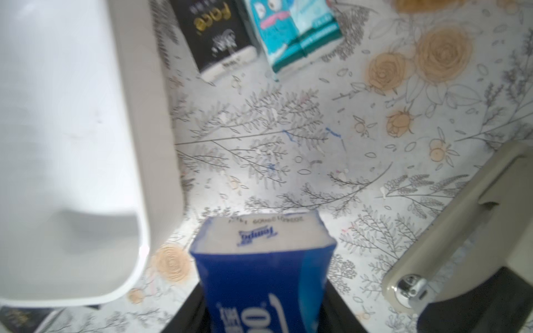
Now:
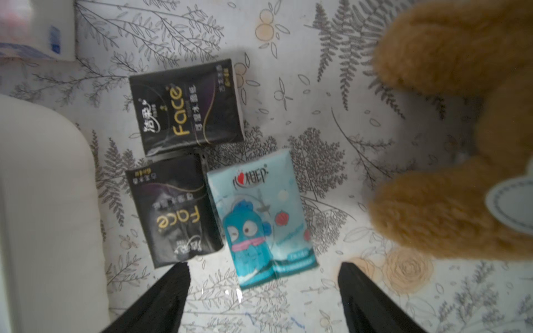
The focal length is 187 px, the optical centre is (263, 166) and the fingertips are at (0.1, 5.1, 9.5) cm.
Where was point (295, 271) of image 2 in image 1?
[321, 40]
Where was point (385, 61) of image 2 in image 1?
out of view
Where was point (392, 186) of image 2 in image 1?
out of view
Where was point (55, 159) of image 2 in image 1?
out of view
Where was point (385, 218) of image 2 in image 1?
out of view
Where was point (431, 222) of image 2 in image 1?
out of view
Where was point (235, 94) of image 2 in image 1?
out of view
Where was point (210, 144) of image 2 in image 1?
out of view
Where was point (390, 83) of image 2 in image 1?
out of view
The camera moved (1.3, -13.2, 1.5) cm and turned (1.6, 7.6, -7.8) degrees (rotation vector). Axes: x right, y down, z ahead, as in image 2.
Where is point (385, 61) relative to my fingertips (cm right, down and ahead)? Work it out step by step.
Match in image 1: out of view, so can't triangulate
Estimated depth ≈ 12.1 cm
Right of the camera ≈ 7.9 cm
Down from the camera ≈ -6.4 cm
Offset = (right, down, depth) - fingertips = (7.9, -6.4, 12.1) - (0.1, 5.1, 9.5) = (7.8, -11.5, 2.6) cm
Is that point where the fingertips would close? no
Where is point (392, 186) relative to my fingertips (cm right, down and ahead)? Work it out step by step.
Match in image 1: out of view, so can't triangulate
Estimated depth ≈ 12.5 cm
Right of the camera ≈ 8.7 cm
Down from the camera ≈ 1.2 cm
Offset = (right, down, depth) - fingertips = (8.7, 1.2, 12.5) - (0.1, 5.1, 9.5) = (8.6, -3.9, 3.0) cm
Is that point where the fingertips would close? no
